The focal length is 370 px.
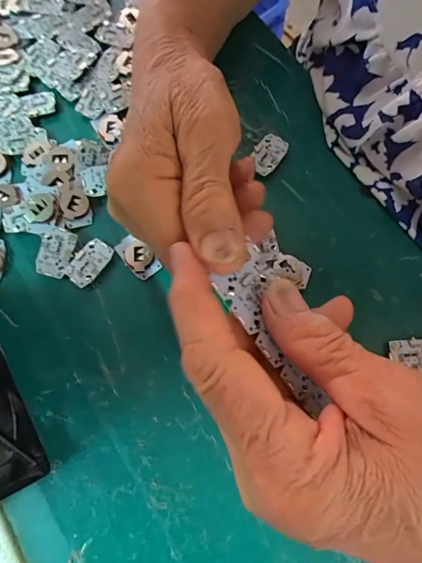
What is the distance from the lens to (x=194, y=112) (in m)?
0.149

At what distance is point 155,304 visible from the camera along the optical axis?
0.224 metres

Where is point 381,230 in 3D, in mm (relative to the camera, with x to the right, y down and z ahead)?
(106, -32, 231)

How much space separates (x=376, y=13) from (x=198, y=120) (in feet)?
0.416

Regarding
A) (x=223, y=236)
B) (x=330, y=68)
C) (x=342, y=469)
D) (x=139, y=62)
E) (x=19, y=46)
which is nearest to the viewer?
(x=342, y=469)

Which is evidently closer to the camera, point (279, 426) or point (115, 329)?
point (279, 426)

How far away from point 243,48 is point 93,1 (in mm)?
117

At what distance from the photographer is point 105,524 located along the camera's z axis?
0.193 m

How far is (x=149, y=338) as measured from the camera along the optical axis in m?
0.219

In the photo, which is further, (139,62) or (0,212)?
(0,212)

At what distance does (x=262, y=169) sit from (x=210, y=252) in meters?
0.118

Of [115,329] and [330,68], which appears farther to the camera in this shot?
[330,68]

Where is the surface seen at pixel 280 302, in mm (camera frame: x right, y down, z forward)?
(28, 8, 151)

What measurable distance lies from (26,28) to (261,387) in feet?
1.003

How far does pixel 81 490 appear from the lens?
0.651 ft

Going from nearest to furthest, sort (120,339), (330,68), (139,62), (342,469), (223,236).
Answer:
(342,469) < (223,236) < (139,62) < (120,339) < (330,68)

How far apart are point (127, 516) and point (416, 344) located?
18.2cm

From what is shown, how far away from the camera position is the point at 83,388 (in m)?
0.211

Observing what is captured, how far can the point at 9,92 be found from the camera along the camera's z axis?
256 millimetres

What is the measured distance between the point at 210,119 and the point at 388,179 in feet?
0.457

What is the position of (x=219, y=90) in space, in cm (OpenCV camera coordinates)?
(0.3, -8.3, 16.1)

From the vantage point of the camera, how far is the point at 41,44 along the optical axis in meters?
0.268

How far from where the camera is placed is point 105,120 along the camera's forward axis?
24.9 cm
